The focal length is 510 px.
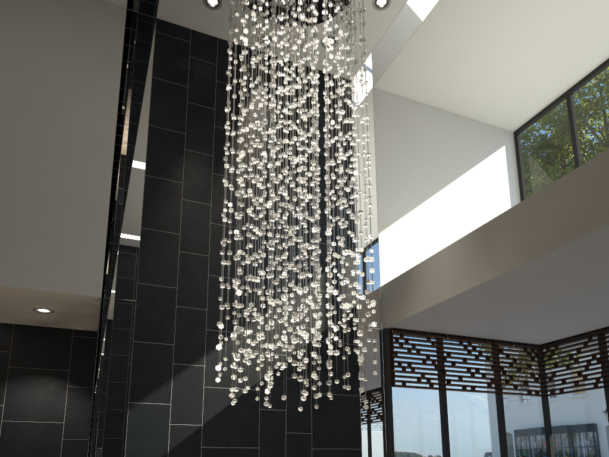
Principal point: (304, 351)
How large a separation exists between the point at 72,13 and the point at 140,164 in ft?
5.41

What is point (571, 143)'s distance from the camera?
6.40 m

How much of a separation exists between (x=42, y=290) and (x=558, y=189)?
4.20 m

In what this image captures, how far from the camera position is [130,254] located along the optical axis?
15.8ft

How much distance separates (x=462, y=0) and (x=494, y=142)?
2.23 metres

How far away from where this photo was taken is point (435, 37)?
569cm

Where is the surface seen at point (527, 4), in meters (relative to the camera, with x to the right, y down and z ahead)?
(2.29, -3.57, 5.28)

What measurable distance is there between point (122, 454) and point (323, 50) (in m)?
4.90

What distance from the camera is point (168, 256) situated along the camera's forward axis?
4947 mm

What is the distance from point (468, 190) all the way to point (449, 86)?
1280 mm

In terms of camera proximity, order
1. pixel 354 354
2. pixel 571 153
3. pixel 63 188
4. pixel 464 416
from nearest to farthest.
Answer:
1. pixel 63 188
2. pixel 354 354
3. pixel 464 416
4. pixel 571 153

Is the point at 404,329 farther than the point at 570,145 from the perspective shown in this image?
No

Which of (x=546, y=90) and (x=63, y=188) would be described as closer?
(x=63, y=188)

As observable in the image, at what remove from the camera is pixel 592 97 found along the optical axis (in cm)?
618

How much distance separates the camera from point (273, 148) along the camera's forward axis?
149 inches

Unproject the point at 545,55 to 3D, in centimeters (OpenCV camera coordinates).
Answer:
(278, -343, 593)

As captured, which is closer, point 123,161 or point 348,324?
point 123,161

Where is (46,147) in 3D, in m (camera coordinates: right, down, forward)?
(-2.37, -1.87, 4.70)

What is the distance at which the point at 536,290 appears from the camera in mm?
4489

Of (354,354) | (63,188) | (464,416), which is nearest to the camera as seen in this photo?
(63,188)

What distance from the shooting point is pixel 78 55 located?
16.4 ft

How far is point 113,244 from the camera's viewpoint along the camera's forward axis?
15.6ft

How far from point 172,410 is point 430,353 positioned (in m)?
2.99
